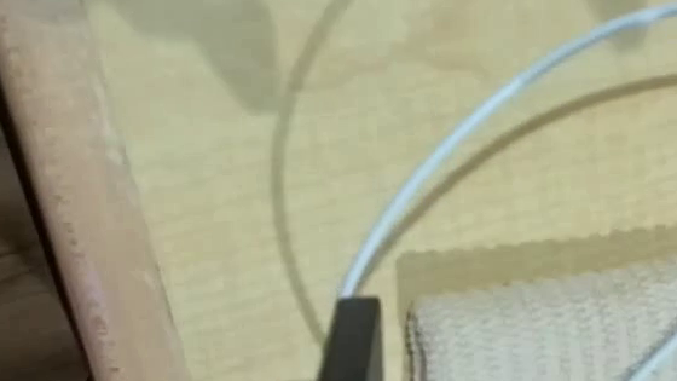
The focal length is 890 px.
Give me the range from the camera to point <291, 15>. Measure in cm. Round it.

21

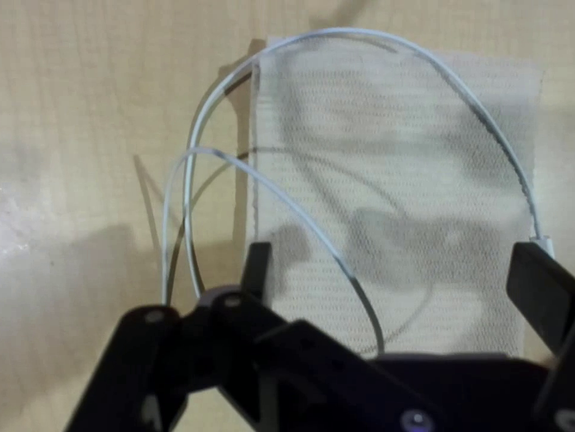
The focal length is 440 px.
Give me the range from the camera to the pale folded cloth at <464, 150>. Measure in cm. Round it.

27

